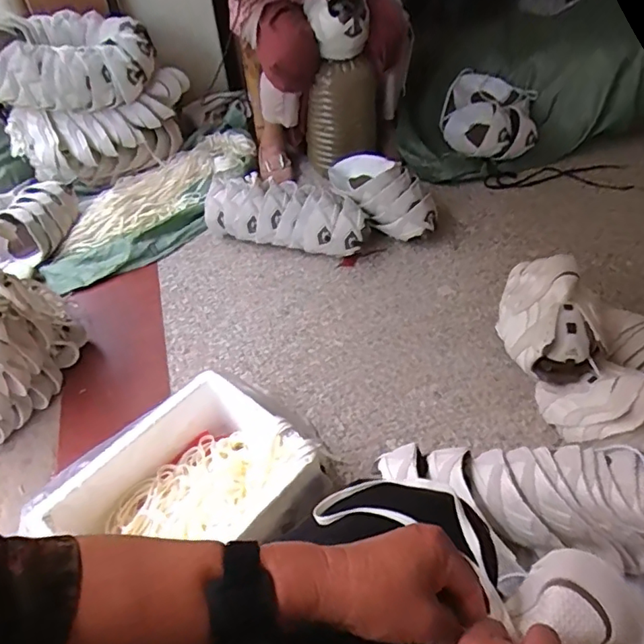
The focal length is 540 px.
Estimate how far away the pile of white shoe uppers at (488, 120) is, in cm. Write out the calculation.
Opposite edges: (438, 124), (536, 125)
Real size ≈ 28.7 cm
Apparent size = √((536 − 438)² + (125 − 124)²) = 98 px
Distance = focal length × real size / apparent size = 540 × 28.7 / 98 = 158.1 cm
